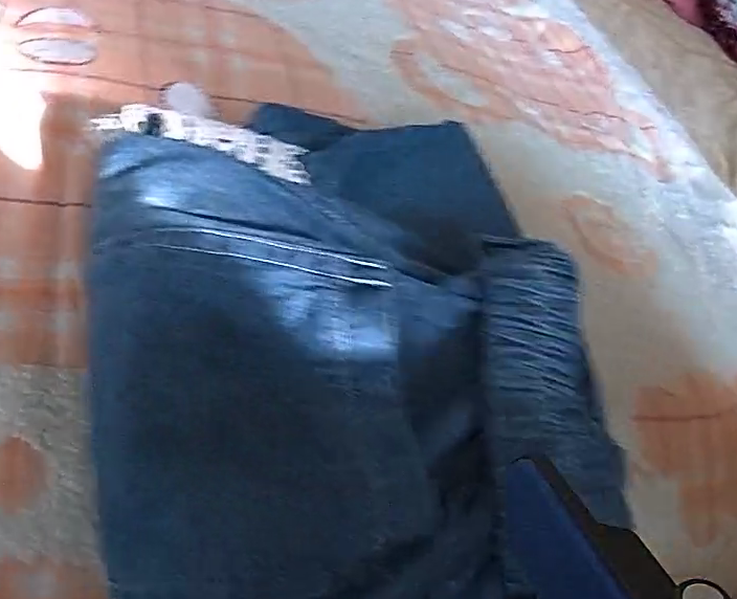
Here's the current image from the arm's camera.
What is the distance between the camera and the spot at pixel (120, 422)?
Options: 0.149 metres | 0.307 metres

0.149 metres

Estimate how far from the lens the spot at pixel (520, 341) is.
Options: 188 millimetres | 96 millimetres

188 millimetres

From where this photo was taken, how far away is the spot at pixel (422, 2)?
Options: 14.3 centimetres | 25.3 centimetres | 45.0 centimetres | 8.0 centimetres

45.0 centimetres

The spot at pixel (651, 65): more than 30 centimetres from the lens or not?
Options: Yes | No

Yes

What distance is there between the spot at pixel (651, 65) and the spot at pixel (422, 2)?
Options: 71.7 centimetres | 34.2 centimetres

34.2 centimetres

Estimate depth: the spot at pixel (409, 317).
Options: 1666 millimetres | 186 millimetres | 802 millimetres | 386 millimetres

186 millimetres

